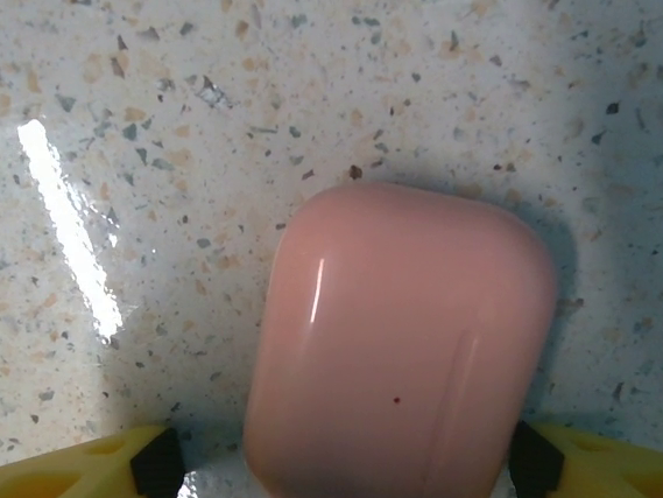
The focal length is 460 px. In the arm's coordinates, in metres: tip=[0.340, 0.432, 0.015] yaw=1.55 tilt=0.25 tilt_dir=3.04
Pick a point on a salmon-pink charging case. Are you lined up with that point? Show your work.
Salmon-pink charging case: at (411, 300)
Going straight down, the gripper lands at: (344, 444)
Error right in the image ≈ 0.009 m
Error up in the image ≈ 0.035 m
Image right, in the arm's axes = (cos(yaw), sin(yaw)) = (cos(1.55), sin(1.55)) = (0.021, 1.000)
Image up, in the arm's axes = (-sin(yaw), cos(yaw)) = (-1.000, 0.021)
Move = error right * image right + error up * image up = 0.009 * (0.021, 1.000) + 0.035 * (-1.000, 0.021) = (-0.035, 0.010) m
Target = tip + move = (0.340, 0.432) + (-0.035, 0.010) = (0.305, 0.442) m
Distance to move = sqrt((-0.035)^2 + 0.010^2) = 0.036 m
Lined up (within 0.02 m)? 0.036 >= 0.02, so no
